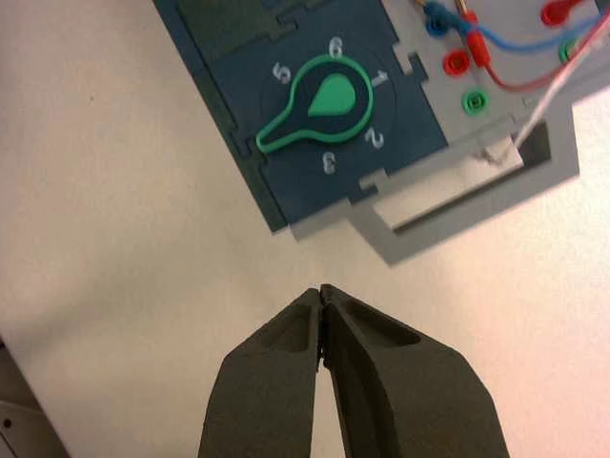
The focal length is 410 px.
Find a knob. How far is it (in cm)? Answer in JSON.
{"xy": [320, 100], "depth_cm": 20.3}
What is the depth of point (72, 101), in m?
0.316
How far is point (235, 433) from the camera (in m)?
0.069
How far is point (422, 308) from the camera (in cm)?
32.5
